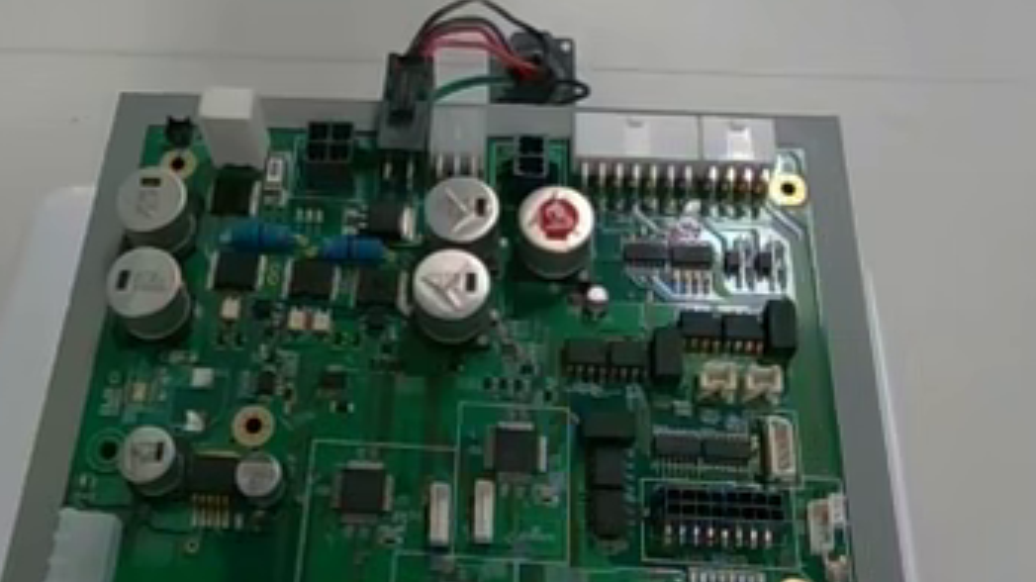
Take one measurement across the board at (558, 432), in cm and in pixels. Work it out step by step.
Actual size ≈ 17.2 cm
Endpoints: (88, 396), (840, 455)
Size in the image = √((840 − 88)² + (455 − 396)²) = 754 px
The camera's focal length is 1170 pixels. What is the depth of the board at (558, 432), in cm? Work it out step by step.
Depth = focal length × actual size / size in the image = 1170 × 17.2 / 754 = 26.7 cm
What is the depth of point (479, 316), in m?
0.269
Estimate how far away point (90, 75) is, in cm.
50.8
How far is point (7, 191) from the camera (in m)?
0.476
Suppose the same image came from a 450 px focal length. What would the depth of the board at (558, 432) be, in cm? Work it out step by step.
Depth = focal length × actual size / size in the image = 450 × 17.2 / 754 = 10.3 cm
